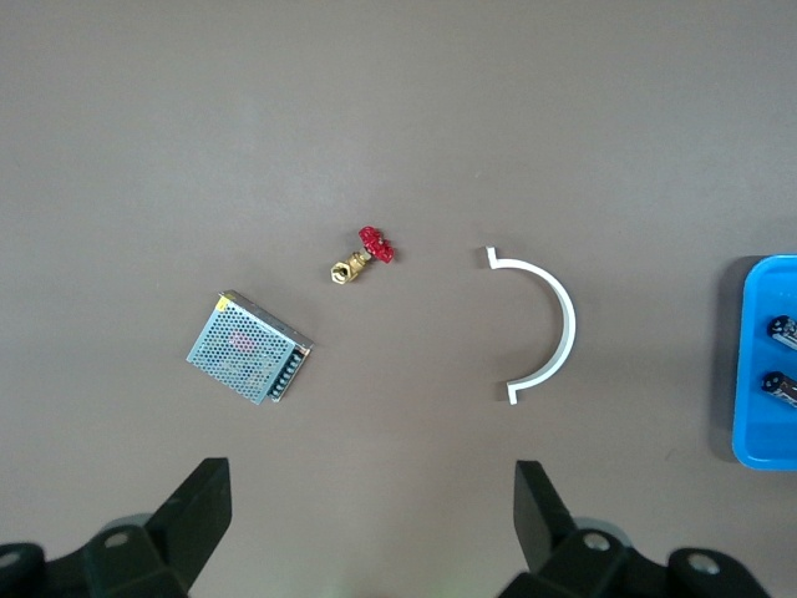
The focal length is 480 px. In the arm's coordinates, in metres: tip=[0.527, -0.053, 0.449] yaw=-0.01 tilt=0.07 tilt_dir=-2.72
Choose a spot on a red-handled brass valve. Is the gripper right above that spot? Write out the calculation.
Red-handled brass valve: pixel (377, 248)
Where the gripper would land: (418, 310)
Error right in the image ≈ -0.045 m
Error up in the image ≈ 0.080 m
Image right, in the arm's axes = (cos(yaw), sin(yaw)) = (cos(-0.01), sin(-0.01)) = (1.000, -0.010)
Image up, in the arm's axes = (-sin(yaw), cos(yaw)) = (0.010, 1.000)
Move = error right × image right + error up × image up = -0.045 × (1.000, -0.010) + 0.080 × (0.010, 1.000) = (-0.044, 0.080) m
Target = tip + move = (0.527, -0.053) + (-0.044, 0.080) = (0.483, 0.027) m
Length of the move = √((-0.044)² + 0.080²) = 0.091 m
Lined up (within 0.02 m)? 0.091 ≥ 0.02, so no
